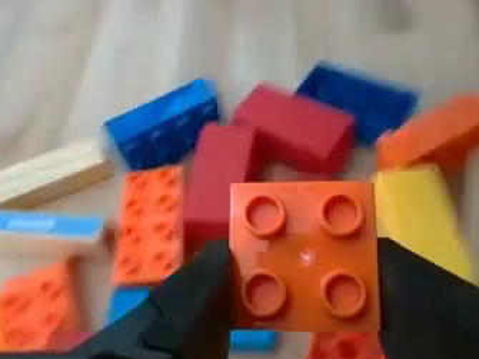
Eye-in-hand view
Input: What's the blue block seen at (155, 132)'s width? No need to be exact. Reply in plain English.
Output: A grasp on the blue block seen at (155, 132) requires a jaw opening of about 35 millimeters.
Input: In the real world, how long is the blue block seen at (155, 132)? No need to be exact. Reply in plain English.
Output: From one end to the other, the blue block seen at (155, 132) is roughly 57 millimeters.
